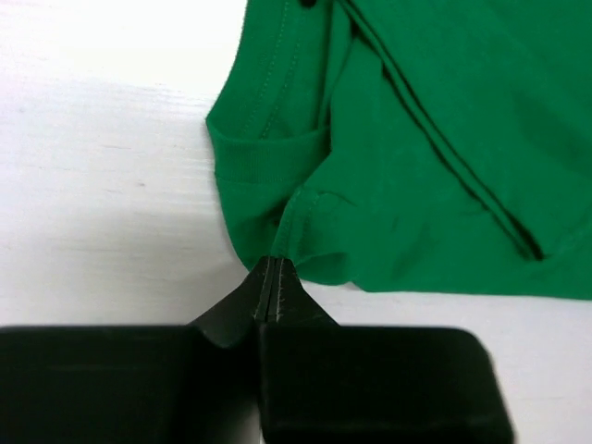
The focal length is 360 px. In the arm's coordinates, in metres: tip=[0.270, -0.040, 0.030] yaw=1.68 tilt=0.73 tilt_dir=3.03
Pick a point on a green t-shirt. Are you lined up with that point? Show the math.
Green t-shirt: at (401, 142)
Spot straight below the gripper: (271, 257)
Gap right in the picture ≈ 0.061 m
Gap up in the picture ≈ 0.051 m
Picture right, in the arm's axes = (cos(yaw), sin(yaw)) = (cos(1.68), sin(1.68)) = (-0.109, 0.994)
Picture up, in the arm's axes = (-sin(yaw), cos(yaw)) = (-0.994, -0.109)
Move = gap right * picture right + gap up * picture up = 0.061 * (-0.109, 0.994) + 0.051 * (-0.994, -0.109) = (-0.057, 0.055) m
Goal = tip + move = (0.270, -0.040) + (-0.057, 0.055) = (0.213, 0.015) m
Distance to move = sqrt((-0.057)^2 + 0.055^2) = 0.079 m
Lined up (within 0.02 m)? 0.079 >= 0.02, so no
